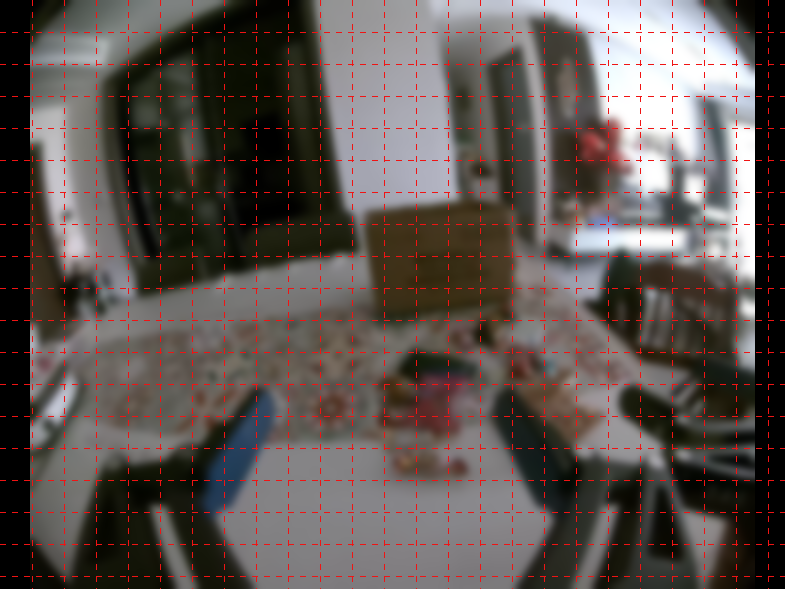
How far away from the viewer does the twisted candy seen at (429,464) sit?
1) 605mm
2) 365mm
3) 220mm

3

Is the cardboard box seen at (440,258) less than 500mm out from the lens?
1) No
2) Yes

2

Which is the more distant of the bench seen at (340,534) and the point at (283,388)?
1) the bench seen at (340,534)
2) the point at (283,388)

2

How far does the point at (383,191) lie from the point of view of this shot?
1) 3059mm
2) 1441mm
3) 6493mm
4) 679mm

2

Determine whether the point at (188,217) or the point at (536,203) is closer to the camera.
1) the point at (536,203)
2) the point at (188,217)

2

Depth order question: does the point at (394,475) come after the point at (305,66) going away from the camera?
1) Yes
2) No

2

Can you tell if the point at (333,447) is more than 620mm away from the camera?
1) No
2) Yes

1

